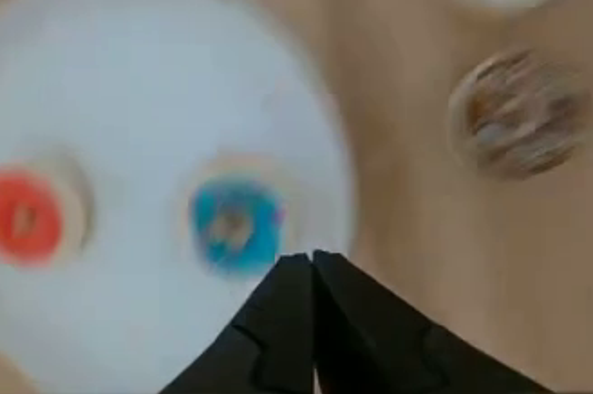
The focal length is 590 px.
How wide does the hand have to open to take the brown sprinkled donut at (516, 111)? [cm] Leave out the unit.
5.1
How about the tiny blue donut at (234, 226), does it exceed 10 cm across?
No
